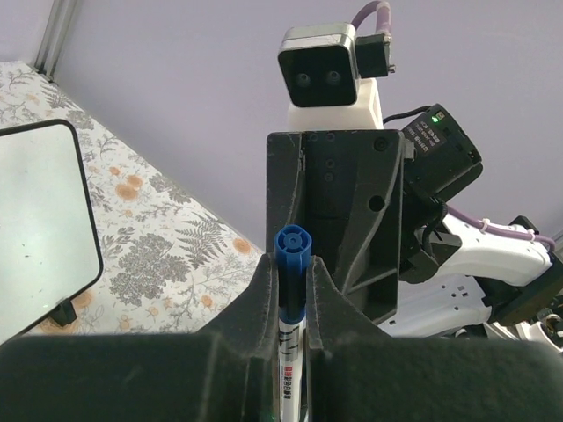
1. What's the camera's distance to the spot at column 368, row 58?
Approx. 207 millimetres.
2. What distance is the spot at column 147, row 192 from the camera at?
Approx. 725 millimetres.
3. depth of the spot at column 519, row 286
Approx. 454 millimetres.
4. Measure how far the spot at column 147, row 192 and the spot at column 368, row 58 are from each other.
Approx. 601 millimetres.
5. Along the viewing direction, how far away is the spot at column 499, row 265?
Approx. 406 millimetres.
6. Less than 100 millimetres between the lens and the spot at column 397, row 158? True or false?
False.
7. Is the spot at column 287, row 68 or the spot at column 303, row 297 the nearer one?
The spot at column 303, row 297.
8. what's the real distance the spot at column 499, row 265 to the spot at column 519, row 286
Approx. 81 millimetres.
